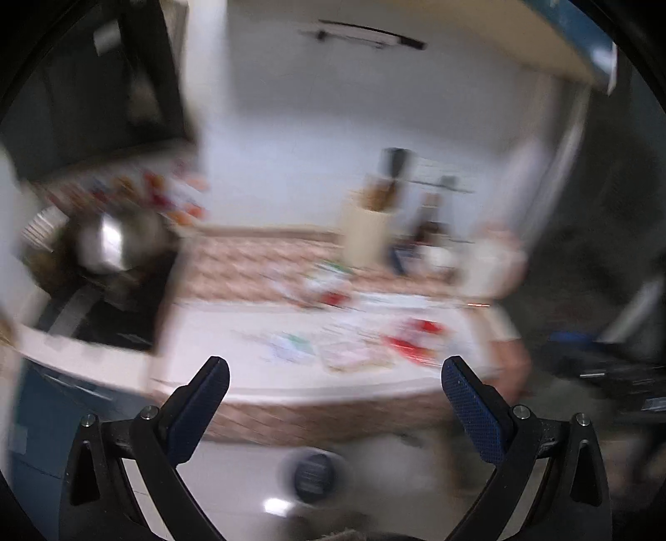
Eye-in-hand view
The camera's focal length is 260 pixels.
<question>From the camera, how far is the spot at pixel <446, 484>?</question>
<answer>37.0 inches</answer>
<question>depth of the spot at pixel <471, 219></question>
<answer>37.8 inches</answer>
<question>Camera-wise, the spot at pixel <291, 499> or the spot at pixel <296, 157>, which is closer?</question>
<answer>the spot at pixel <296, 157></answer>
<question>How far off is the spot at pixel <336, 357> from whoever took this picture?</question>
<answer>22.0 inches</answer>
<question>In this photo, does the spot at pixel <517, 231> lie less than 20 inches from the point the shot was taken from?</question>
<answer>no</answer>
<question>Along the viewing direction, how far away is the spot at pixel <305, 144>?</question>
<answer>26.3 inches</answer>
<question>Determine the distance from the spot at pixel <446, 484> to the spot at pixel <336, 357>.</question>
<answer>44.2 inches</answer>
